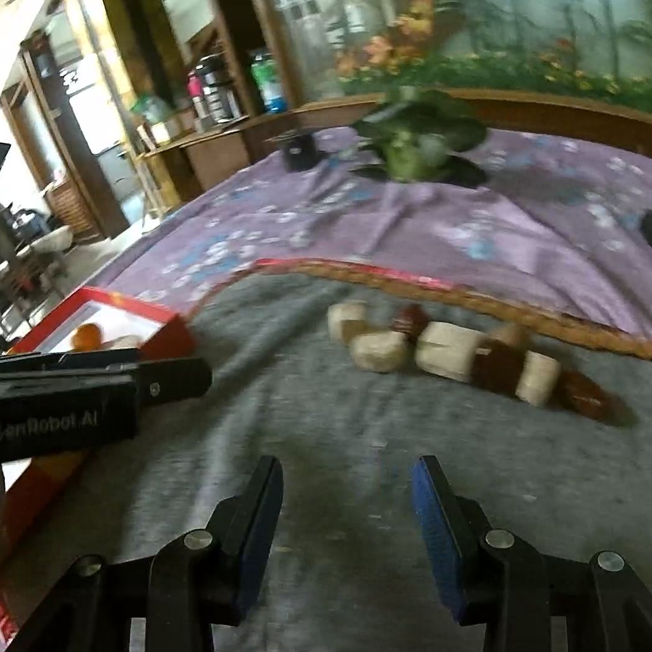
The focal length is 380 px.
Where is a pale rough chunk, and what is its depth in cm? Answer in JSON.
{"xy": [384, 351], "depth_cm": 20.6}
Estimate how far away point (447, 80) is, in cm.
97.2
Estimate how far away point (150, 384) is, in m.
0.136
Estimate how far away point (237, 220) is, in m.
0.443
